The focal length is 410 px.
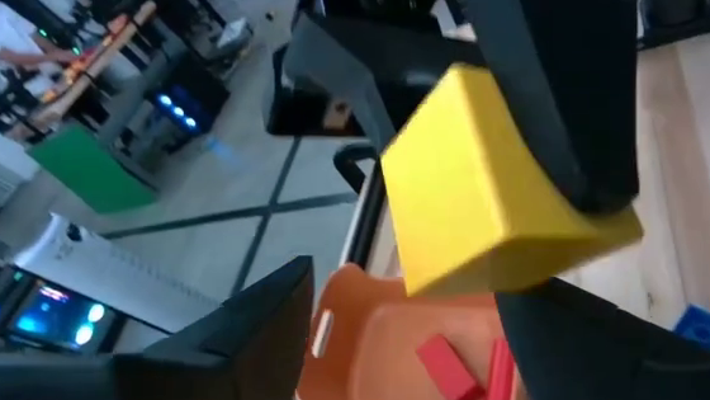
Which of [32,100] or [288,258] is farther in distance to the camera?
[32,100]

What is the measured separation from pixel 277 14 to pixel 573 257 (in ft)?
14.67

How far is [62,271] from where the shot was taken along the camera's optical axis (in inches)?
43.99

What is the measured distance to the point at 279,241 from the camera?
2.03 meters

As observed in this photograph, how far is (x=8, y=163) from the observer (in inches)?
164.46

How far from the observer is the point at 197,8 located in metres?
3.96

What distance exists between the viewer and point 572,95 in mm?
61

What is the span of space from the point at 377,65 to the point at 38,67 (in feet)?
12.34

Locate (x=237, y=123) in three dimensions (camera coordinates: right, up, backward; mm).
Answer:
(-900, 586, -3198)

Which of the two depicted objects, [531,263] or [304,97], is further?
[304,97]

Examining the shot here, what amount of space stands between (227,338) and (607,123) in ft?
0.22

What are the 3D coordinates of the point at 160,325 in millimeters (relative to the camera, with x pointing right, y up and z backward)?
(-632, -409, -1348)

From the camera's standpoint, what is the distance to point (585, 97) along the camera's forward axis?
61 millimetres

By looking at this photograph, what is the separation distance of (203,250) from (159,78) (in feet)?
5.06

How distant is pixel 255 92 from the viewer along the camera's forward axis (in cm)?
338.2

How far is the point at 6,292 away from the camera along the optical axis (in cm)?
212.1

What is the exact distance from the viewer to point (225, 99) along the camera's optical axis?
355.0cm

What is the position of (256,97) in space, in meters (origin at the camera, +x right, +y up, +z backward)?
(-0.780, 0.819, -3.309)

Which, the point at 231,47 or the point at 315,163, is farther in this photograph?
the point at 231,47

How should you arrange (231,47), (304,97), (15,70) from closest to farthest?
(304,97) < (15,70) < (231,47)

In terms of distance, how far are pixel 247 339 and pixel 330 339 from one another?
382 millimetres

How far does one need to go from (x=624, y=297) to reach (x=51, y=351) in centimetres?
258.0

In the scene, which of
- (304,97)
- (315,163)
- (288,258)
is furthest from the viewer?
(315,163)
